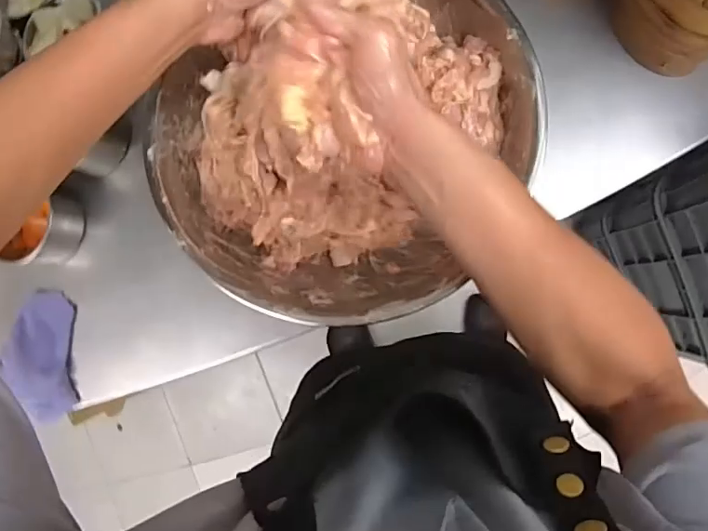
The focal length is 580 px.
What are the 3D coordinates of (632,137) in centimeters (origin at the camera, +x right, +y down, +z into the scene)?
(34.2, -13.9, 62.8)

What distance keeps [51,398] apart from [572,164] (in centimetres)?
70.2

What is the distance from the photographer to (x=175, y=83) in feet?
1.792

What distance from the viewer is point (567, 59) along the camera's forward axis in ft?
2.085

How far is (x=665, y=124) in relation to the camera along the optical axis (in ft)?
2.013

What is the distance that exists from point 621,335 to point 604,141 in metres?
0.391

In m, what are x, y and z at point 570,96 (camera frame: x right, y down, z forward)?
(0.268, -0.193, 0.644)

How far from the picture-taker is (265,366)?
1.542 m

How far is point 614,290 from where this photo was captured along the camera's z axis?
0.331m

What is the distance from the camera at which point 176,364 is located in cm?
66.4

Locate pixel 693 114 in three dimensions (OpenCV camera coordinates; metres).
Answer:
(0.424, -0.162, 0.603)

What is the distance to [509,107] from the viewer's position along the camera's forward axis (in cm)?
55.7

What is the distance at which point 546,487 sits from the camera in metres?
0.275

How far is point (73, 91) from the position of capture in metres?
0.264
